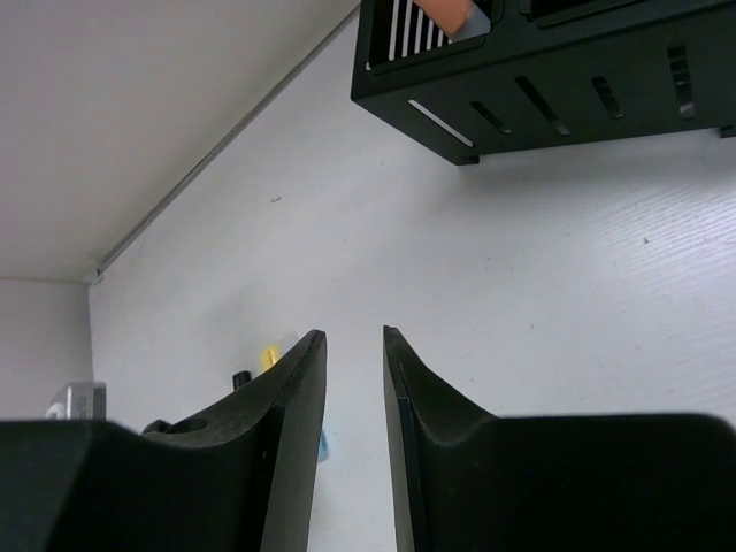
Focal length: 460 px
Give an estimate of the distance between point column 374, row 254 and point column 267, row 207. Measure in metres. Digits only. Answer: 0.168
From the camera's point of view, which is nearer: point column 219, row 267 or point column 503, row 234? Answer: point column 503, row 234
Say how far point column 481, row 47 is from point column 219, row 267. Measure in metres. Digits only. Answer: 0.430
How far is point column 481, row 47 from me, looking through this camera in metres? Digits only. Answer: 0.210
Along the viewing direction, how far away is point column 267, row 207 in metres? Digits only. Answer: 0.507
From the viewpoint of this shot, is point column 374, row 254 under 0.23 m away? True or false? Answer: false
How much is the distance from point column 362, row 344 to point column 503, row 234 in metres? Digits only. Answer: 0.154
